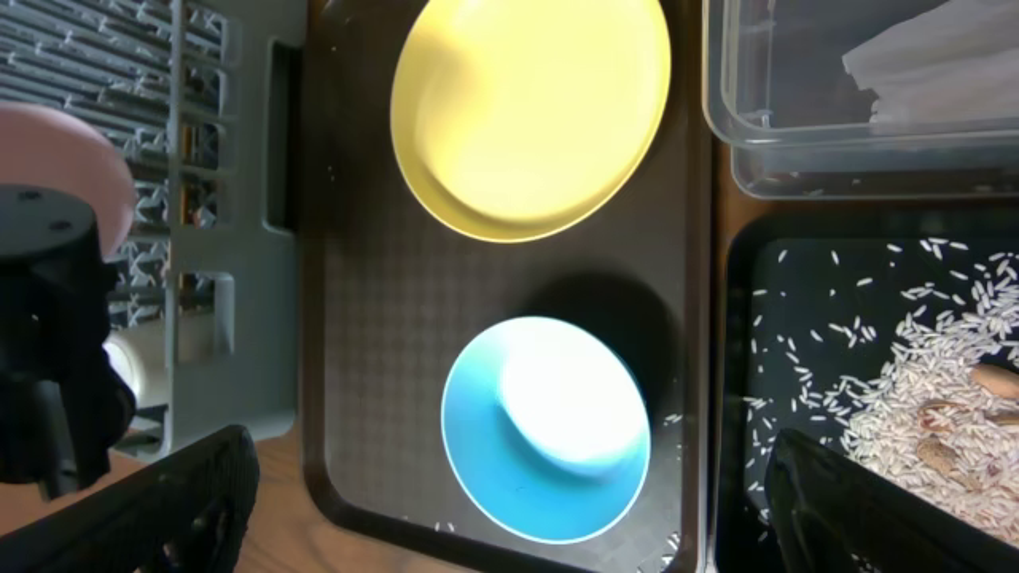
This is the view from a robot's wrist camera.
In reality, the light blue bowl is 11.4 centimeters wide.
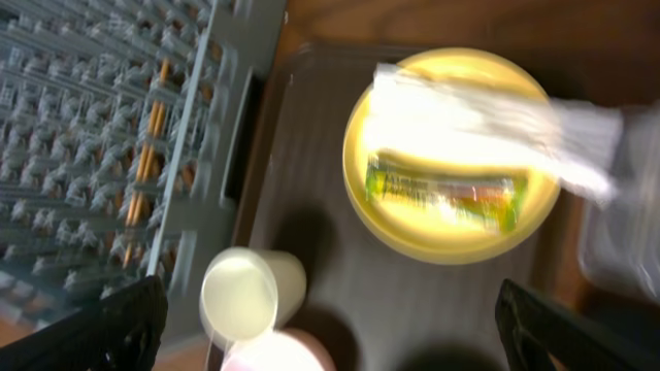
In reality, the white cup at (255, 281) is 10.1 centimeters wide.
